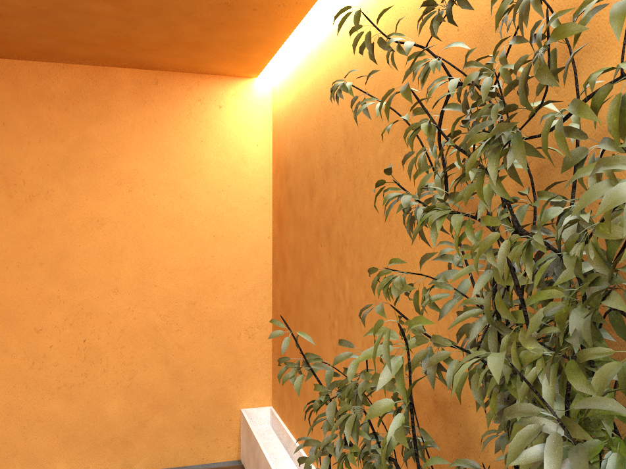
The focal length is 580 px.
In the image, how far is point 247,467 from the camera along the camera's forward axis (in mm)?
4290

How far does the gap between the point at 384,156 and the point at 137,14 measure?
1.70 metres

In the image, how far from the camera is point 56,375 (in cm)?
422

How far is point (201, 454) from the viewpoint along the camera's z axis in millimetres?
4519

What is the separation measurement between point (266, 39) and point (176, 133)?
1.19m

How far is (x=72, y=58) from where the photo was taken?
13.4ft

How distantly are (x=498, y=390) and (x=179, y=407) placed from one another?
3.80 m

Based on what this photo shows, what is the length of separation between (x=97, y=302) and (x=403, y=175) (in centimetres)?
287

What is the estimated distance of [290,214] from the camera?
13.3 feet

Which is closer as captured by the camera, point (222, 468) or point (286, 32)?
point (286, 32)

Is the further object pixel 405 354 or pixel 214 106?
pixel 214 106

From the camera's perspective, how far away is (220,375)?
4.55m

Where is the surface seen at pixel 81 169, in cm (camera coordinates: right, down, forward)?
(-167, -47, 424)

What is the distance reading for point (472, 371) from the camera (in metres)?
1.28

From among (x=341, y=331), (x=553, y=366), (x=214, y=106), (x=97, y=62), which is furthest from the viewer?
(x=214, y=106)

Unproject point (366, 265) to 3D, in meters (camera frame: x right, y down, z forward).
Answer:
(0.25, 0.14, 2.67)

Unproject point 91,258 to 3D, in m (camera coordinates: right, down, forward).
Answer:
(-1.61, 0.17, 4.27)

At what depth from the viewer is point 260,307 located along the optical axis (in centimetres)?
463

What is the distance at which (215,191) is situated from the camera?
178 inches

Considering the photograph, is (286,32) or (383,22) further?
(286,32)

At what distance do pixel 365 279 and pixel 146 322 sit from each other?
2293 mm

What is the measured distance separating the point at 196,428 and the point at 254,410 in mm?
459

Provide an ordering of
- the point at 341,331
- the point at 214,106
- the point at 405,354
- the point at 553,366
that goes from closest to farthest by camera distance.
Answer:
the point at 553,366 → the point at 405,354 → the point at 341,331 → the point at 214,106
